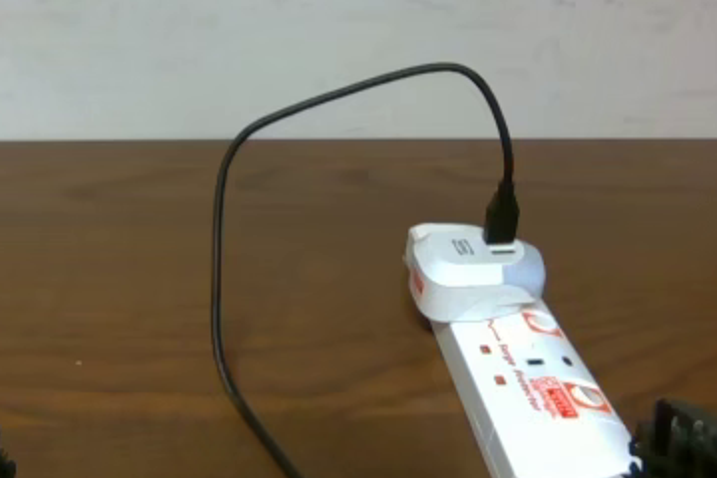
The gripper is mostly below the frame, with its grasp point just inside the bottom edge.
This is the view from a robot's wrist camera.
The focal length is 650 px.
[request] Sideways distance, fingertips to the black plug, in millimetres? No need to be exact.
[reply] 106 mm to the right
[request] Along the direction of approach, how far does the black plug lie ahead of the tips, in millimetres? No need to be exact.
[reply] 249 mm
